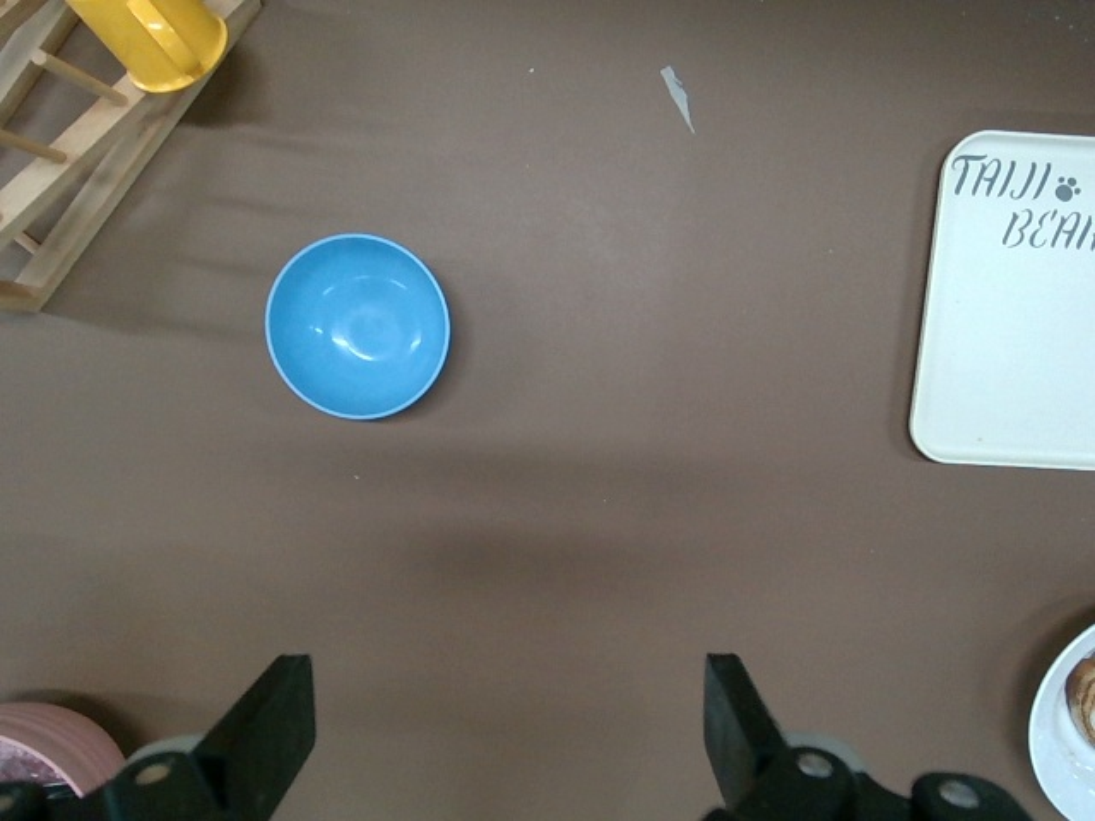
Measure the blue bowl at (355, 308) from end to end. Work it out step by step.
Physical size ≈ 13.5 cm
Edges: (357, 235), (357, 418)
Size in the image = 418 - 235 = 183 px
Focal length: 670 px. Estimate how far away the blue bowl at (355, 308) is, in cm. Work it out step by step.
Depth = focal length · physical size / size in the image = 670 · 13.5 / 183 = 49.4 cm
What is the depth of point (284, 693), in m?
0.134
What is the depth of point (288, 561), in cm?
55.8
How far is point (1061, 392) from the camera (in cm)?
54.8
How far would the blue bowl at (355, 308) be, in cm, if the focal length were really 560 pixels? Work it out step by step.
Depth = focal length · physical size / size in the image = 560 · 13.5 / 183 = 41.3 cm
